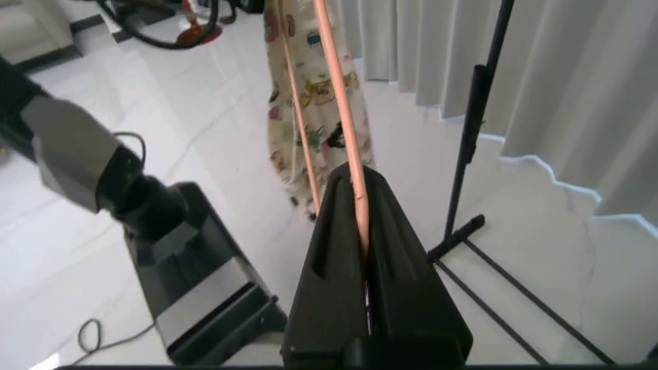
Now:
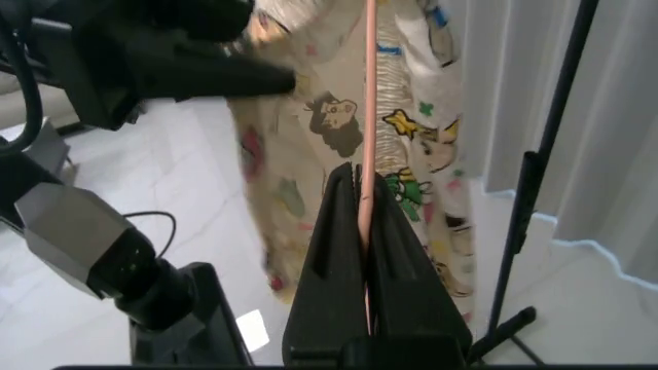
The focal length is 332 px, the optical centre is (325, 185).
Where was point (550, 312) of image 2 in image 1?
[497, 218]
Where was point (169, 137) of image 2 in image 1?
[117, 82]
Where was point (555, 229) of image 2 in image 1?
[503, 147]
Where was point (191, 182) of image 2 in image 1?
[150, 128]
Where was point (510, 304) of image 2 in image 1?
[463, 213]
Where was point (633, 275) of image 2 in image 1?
[565, 181]
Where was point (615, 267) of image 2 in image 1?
[550, 176]
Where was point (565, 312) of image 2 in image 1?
[509, 217]
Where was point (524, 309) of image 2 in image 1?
[475, 217]
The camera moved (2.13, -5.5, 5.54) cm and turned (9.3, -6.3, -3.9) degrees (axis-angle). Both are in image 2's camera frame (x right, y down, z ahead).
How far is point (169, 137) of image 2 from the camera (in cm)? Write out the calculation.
Same point in image 1: (117, 82)
Lens distortion: small
Corrected for the turn = (117, 82) rotated by (-9.3, 6.3, 3.9) degrees = (176, 132)
Shift in x = 176 − 169 = 7 px, too small to triangulate
Depth by eye ≈ 266.7 cm
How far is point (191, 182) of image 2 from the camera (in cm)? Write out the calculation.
Same point in image 1: (150, 128)
Lens distortion: small
Corrected for the turn = (150, 128) rotated by (-9.3, 6.3, 3.9) degrees = (199, 174)
Shift in x = 199 − 191 = 8 px, too small to triangulate
Depth by eye ≈ 209.4 cm
